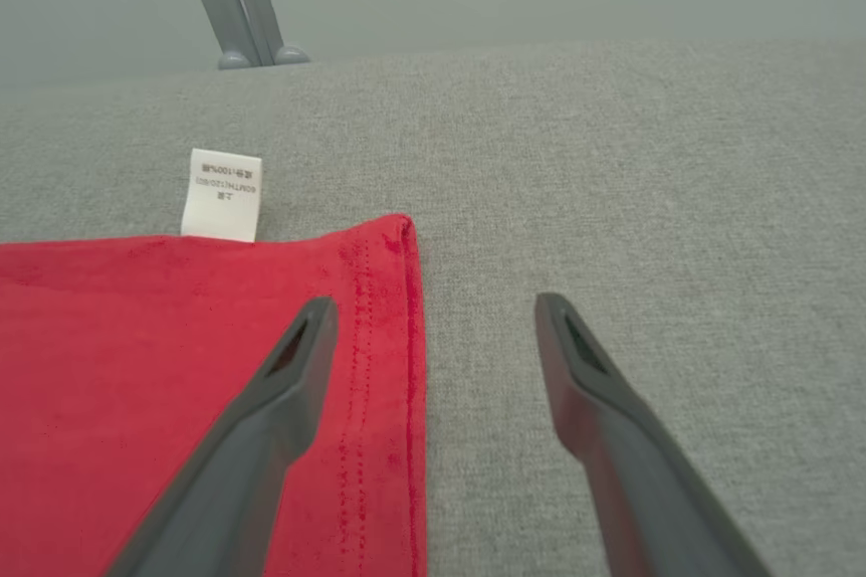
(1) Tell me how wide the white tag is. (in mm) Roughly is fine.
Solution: 26 millimeters.
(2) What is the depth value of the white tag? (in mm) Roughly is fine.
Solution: 183 millimeters.
